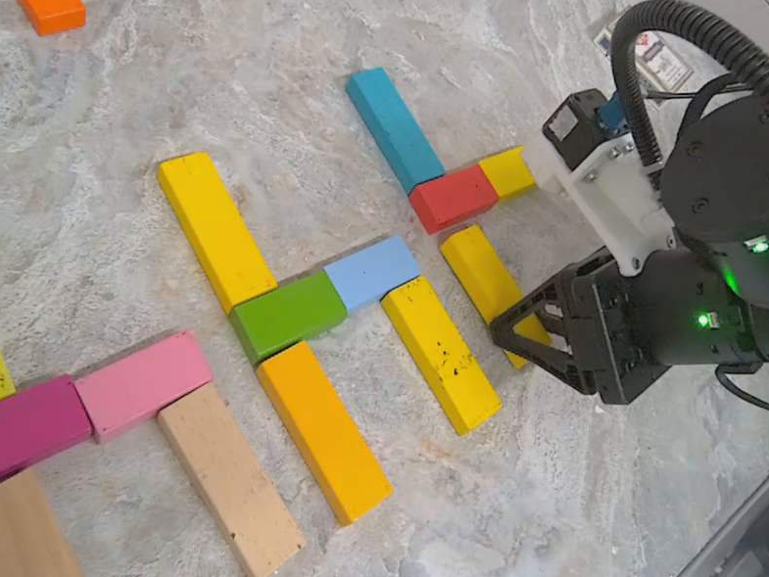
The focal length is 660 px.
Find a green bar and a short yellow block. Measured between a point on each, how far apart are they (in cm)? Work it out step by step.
Green bar: pixel (298, 312), depth ≈ 36.5 cm
Short yellow block: pixel (448, 364), depth ≈ 38.8 cm
Offset in the image plane ≈ 9.1 cm
Depth offset = 38.8 − 36.5 = 2.3 cm
Distance = √(offset in the image plane² + depth offset²) = √(9.1² + 2.3²) = 9.4 cm
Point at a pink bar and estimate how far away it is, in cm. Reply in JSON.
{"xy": [10, 434], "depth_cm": 28.7}
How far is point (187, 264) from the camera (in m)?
0.361
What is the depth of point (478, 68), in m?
0.527
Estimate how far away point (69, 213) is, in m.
0.342
